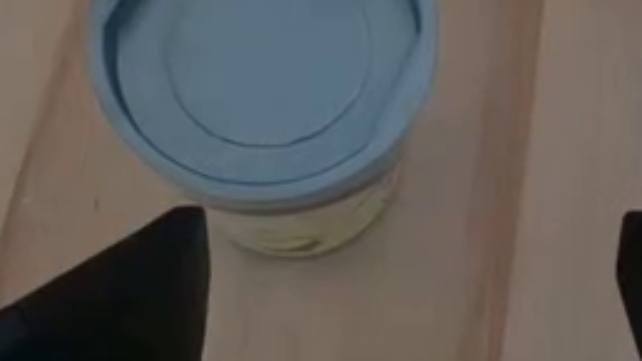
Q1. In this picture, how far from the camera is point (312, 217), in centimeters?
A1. Roughly 16.5 cm

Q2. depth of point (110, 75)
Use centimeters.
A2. Roughly 14.8 cm

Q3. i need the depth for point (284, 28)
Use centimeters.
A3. Roughly 15.7 cm

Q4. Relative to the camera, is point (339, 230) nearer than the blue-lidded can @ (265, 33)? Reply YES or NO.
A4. NO

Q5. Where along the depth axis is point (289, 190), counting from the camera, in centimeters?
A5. Roughly 14.4 cm

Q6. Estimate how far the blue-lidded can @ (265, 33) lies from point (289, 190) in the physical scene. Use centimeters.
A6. Roughly 3.4 cm

